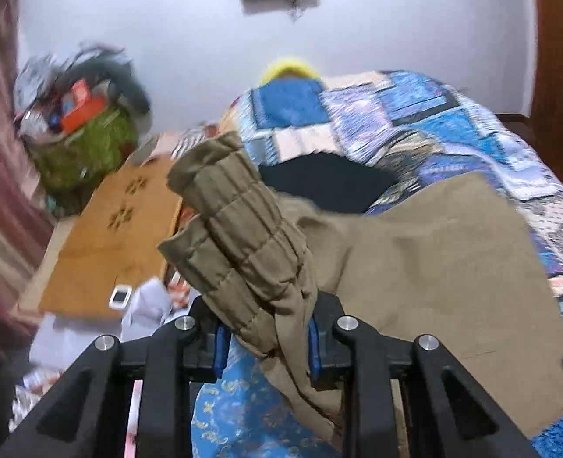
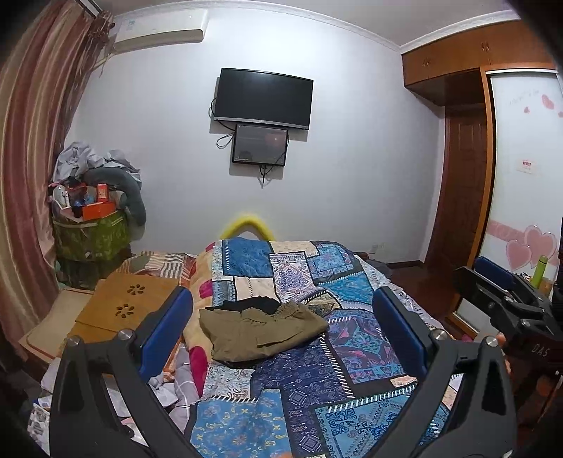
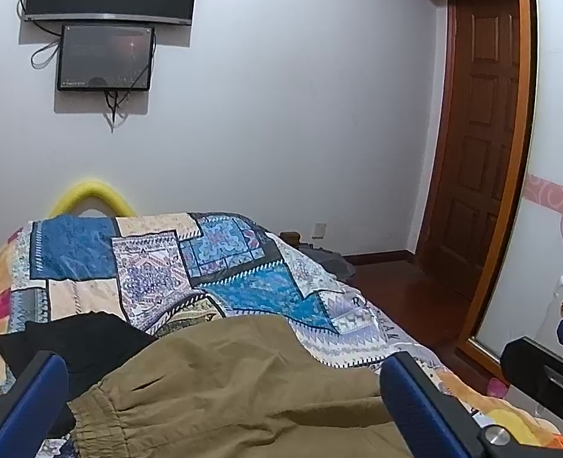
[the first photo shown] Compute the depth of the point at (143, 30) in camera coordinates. 42.2 inches.
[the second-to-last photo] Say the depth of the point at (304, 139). Around 65.0 inches.
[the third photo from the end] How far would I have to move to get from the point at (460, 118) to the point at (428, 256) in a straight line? I'd say 23.3 inches.
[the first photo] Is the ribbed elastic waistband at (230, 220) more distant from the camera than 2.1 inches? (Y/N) Y.
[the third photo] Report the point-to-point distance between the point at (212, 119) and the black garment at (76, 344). Roughly 53.5 inches in a straight line.
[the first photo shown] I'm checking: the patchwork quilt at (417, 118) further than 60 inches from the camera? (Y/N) N.
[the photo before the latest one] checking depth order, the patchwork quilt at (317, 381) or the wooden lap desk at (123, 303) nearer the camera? The patchwork quilt.
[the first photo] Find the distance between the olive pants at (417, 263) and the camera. It's roughly 8.7 inches from the lens.
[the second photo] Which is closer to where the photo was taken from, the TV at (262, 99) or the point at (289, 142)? the TV at (262, 99)
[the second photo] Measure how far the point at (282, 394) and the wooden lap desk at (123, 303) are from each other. Just about 24.4 inches.
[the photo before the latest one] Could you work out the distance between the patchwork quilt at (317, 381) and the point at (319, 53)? Roughly 84.7 inches in a straight line.
